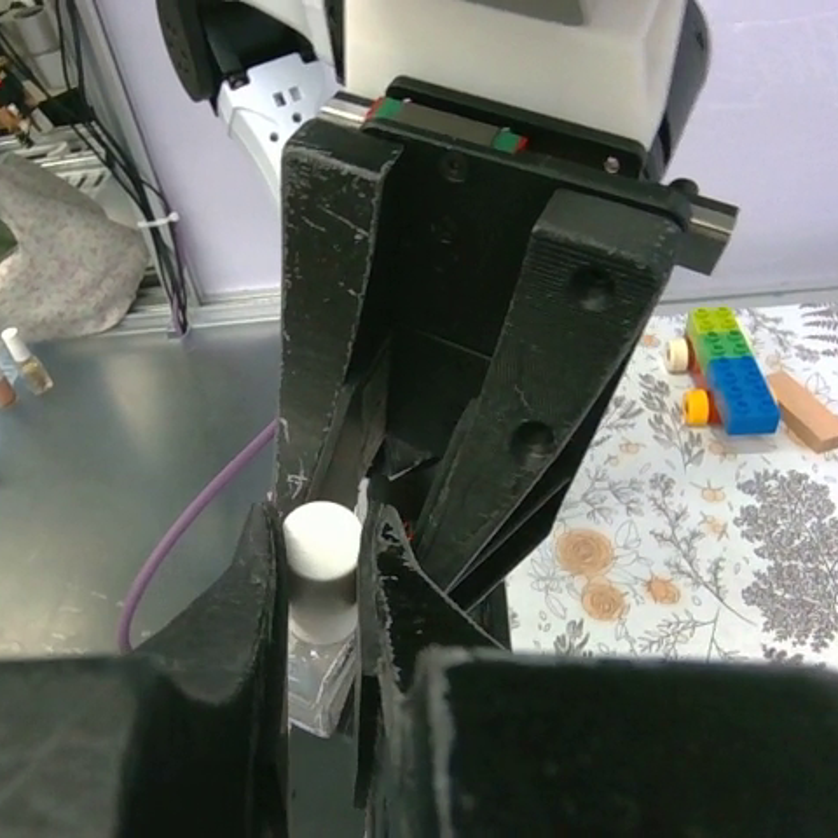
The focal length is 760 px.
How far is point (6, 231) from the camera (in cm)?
72.8
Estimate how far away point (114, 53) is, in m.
0.654
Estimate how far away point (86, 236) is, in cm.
77.9
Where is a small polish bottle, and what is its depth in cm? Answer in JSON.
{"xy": [32, 370], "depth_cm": 73.9}
